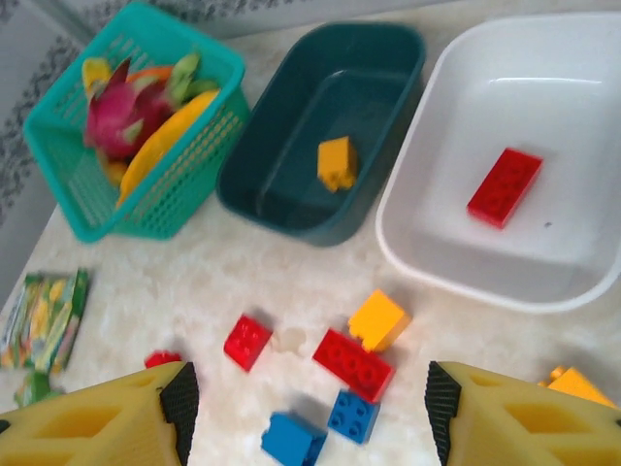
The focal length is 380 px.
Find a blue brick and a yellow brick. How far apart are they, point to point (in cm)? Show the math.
Blue brick: pixel (352, 417), depth ≈ 30.2 cm
Yellow brick: pixel (380, 320), depth ≈ 31.0 cm
Difference across the image ≈ 7.9 cm
Depth difference = 31.0 − 30.2 = 0.8 cm
Distance = √(difference across the image² + depth difference²) = √(7.9² + 0.8²) = 7.9 cm
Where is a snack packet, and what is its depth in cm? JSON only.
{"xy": [40, 334], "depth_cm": 49.7}
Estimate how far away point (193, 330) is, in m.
0.42
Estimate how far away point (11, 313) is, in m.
0.55
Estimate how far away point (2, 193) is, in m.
0.63
